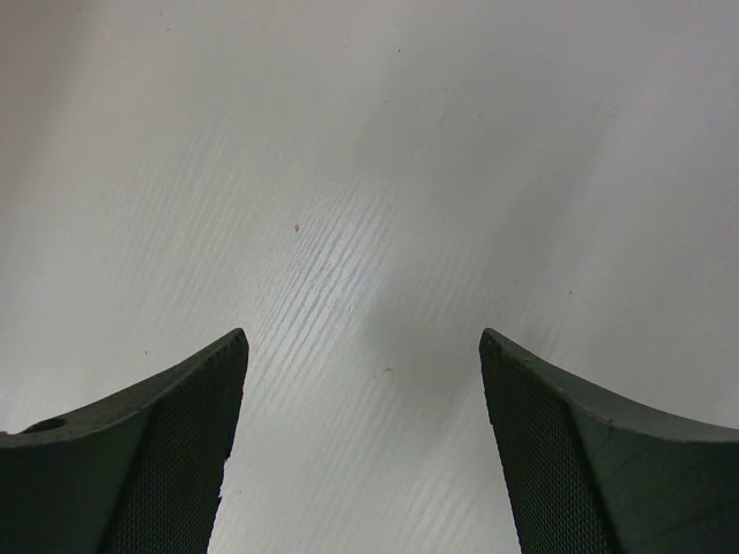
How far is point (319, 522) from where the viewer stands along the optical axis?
22.3 cm

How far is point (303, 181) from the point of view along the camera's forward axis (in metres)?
0.23

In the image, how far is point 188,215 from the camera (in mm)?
239

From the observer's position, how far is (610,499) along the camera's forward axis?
6.9 centimetres

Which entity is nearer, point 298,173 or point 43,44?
point 298,173

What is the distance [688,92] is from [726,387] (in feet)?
0.41

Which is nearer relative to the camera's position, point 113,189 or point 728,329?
point 728,329

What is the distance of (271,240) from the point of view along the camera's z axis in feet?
0.75

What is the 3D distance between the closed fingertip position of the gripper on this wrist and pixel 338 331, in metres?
0.07

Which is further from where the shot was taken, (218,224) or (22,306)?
(22,306)

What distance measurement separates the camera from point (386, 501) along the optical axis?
21.5cm

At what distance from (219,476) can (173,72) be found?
0.21 metres

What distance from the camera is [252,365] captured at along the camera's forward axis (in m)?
0.23

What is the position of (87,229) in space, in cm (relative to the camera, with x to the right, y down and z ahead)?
(-15.9, -2.8, 25.3)

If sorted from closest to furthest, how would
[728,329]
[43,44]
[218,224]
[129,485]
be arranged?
[129,485]
[728,329]
[218,224]
[43,44]

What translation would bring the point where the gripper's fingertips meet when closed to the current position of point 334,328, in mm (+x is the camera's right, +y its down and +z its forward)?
(-14, 4, 72)

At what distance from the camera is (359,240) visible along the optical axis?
0.717 ft

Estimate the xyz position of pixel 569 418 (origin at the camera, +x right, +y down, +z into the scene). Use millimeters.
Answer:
(37, 26, 82)

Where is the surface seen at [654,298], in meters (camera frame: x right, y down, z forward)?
(0.122, 0.009, 0.190)

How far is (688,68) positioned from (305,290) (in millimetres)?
194

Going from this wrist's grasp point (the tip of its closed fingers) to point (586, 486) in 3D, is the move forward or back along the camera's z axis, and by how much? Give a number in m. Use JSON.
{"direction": "back", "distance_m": 0.072}

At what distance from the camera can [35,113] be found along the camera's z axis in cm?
26.1

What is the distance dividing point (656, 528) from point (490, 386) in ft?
0.25

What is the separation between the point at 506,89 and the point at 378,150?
64 millimetres

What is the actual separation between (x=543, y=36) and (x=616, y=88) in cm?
4.0

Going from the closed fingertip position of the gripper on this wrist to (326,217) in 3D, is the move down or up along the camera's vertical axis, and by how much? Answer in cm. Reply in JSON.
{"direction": "up", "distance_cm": 5.1}

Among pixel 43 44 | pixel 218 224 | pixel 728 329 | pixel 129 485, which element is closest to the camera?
pixel 129 485
